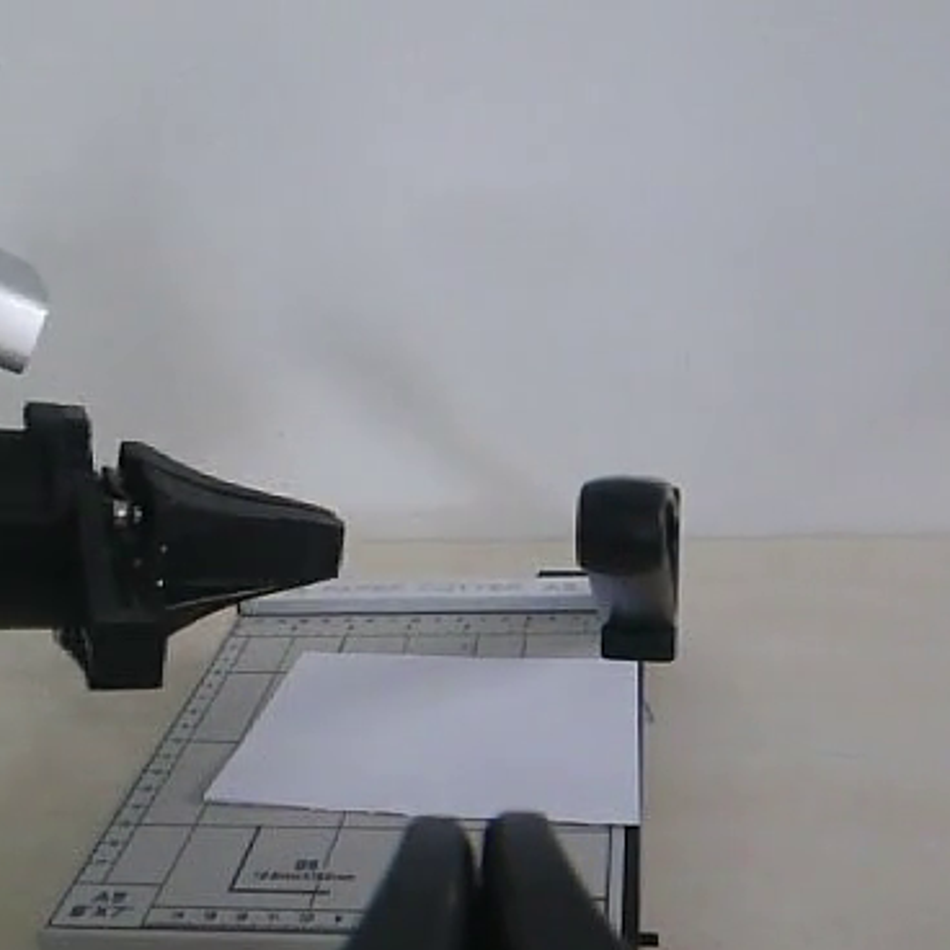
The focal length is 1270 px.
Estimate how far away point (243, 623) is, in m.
0.558
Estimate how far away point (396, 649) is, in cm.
52.5
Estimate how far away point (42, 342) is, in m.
0.696
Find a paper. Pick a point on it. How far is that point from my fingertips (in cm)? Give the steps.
Where the fingertips would meet: at (475, 903), depth ≈ 12.0 cm
Paper: at (362, 734), depth ≈ 46.8 cm
Ahead = object depth - fingertip depth = 46.8 - 12.0 = 34.8 cm
Right of the fingertips ≈ -4.3 cm
Down from the fingertips ≈ 3.0 cm
Total distance = √(ahead² + right² + down²) = √(34.8² + (-4.3)² + 3.0²) = 35.2 cm
